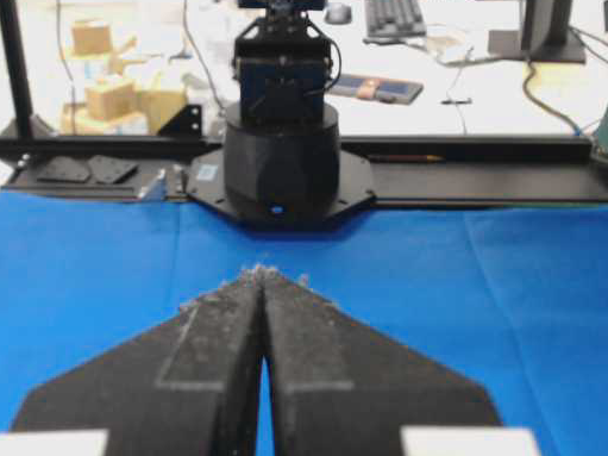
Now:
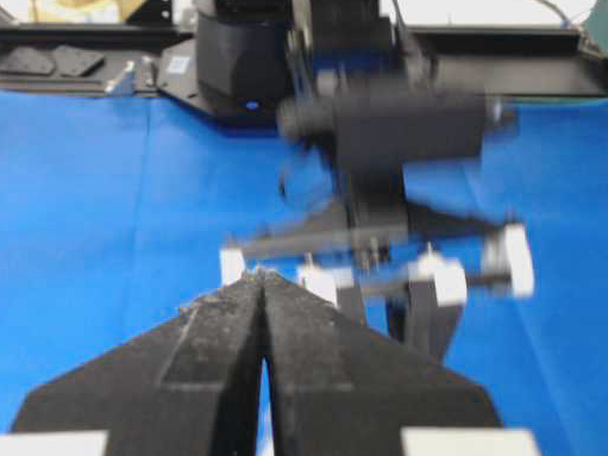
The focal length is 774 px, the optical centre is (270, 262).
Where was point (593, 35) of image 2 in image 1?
[603, 143]
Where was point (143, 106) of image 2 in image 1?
[173, 211]
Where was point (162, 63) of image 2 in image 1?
[191, 171]
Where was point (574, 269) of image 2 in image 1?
[592, 367]
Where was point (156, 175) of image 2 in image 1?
[184, 276]
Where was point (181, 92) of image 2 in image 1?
[209, 197]
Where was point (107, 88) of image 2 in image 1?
[139, 194]
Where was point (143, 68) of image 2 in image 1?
[174, 176]
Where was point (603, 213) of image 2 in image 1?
out of view
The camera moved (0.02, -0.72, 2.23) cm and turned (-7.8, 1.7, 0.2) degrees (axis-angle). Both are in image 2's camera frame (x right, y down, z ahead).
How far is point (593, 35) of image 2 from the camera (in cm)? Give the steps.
In image 1: (603, 143)
Lens distortion: small
With the camera's turn undone = (603, 143) rotated by (7.8, -1.7, -0.2) degrees = (585, 33)
Shift in x = 585 - 593 = -8 px, too small to triangulate
Depth by eye ≈ 88.5 cm
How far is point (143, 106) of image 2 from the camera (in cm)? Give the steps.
In image 1: (173, 211)
Lens distortion: small
With the camera's turn undone = (173, 211) rotated by (7.8, -1.7, -0.2) degrees = (147, 103)
Shift in x = 147 - 143 = 4 px, too small to triangulate
Depth by eye ≈ 80.9 cm
